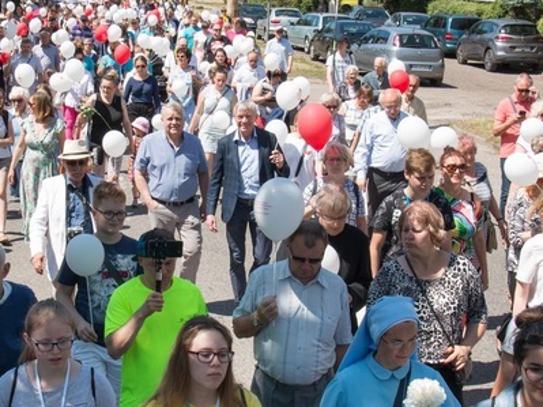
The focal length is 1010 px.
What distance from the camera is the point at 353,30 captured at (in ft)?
116

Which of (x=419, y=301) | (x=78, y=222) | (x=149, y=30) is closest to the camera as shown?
(x=419, y=301)

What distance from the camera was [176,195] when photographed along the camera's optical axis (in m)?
8.66

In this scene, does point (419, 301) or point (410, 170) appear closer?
point (419, 301)

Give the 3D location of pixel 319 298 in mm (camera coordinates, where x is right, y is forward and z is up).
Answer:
(252, 5383, -507)

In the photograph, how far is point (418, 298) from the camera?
18.7ft

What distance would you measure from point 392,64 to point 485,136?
28.4ft

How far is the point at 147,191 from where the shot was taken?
347 inches

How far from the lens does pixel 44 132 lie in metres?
10.1

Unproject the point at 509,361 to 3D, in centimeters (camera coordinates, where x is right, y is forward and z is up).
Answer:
(118, 508, -79)

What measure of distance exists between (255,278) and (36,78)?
37.0 ft

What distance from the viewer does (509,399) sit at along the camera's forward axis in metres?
3.91

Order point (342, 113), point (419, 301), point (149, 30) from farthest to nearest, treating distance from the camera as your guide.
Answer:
point (149, 30) > point (342, 113) > point (419, 301)

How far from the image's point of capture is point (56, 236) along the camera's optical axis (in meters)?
7.11

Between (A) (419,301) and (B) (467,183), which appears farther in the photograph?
(B) (467,183)

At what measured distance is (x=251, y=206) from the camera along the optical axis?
8.78m

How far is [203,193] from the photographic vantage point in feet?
29.4

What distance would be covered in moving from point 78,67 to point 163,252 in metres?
8.91

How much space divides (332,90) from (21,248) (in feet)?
21.4

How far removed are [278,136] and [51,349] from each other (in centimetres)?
578

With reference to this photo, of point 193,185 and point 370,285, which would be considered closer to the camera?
point 370,285

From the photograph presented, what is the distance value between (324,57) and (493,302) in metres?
26.7

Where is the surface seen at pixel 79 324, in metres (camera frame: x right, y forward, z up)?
(-1.04, 5.42, -0.66)
